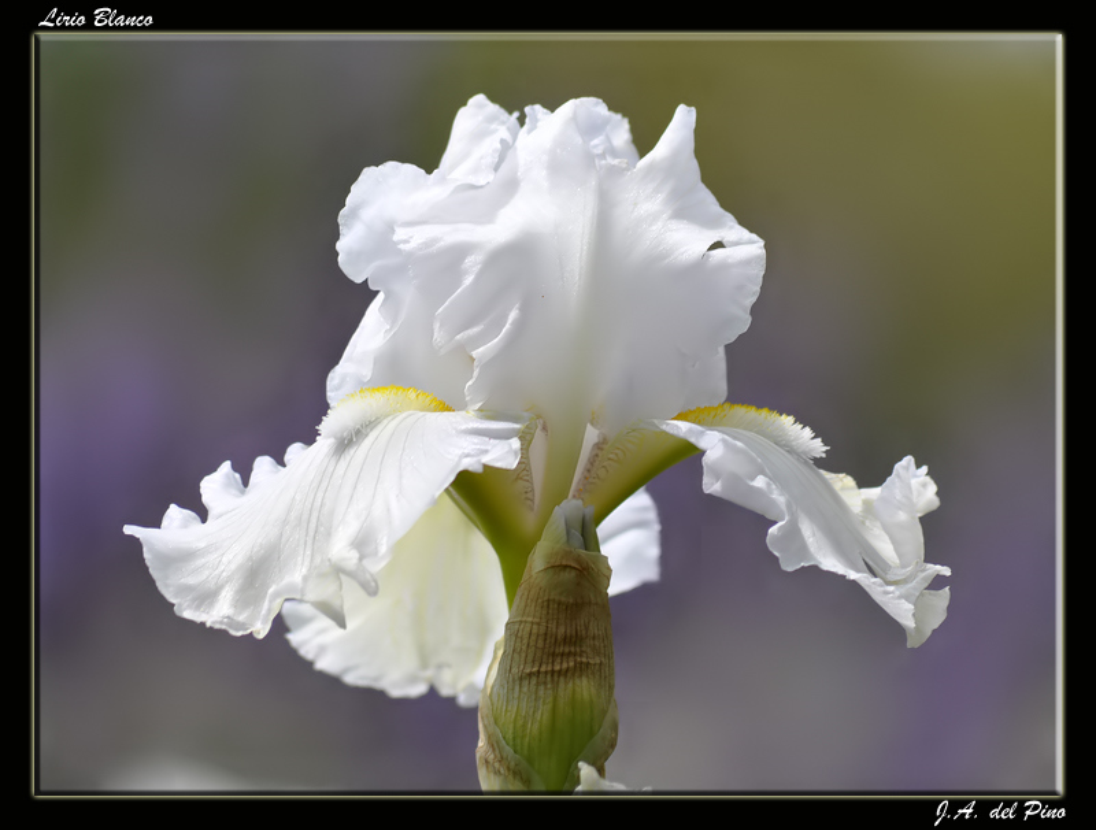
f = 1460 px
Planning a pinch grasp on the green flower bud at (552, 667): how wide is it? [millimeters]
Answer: Roughly 19 mm.
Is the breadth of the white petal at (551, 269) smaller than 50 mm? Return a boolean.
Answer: false
